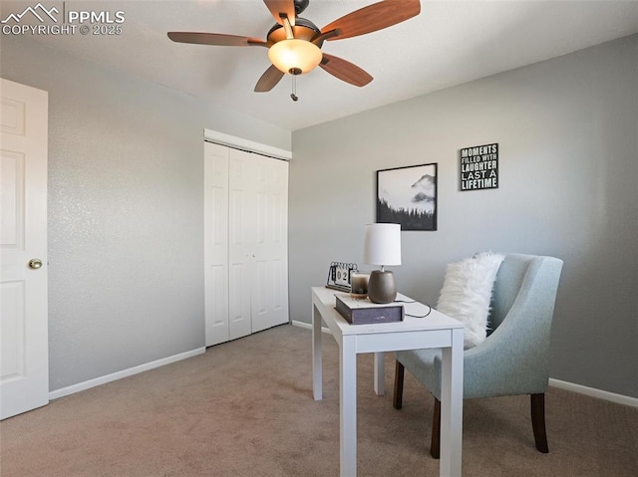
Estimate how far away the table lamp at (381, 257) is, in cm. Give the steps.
Endpoints: (382, 222), (382, 304)
Real size ~ 39.2 cm
Apparent size = 304 - 222 = 82 px
Focal length ~ 320 px
Depth = focal length * real size / apparent size = 320 * 39.2 / 82 = 153.0 cm
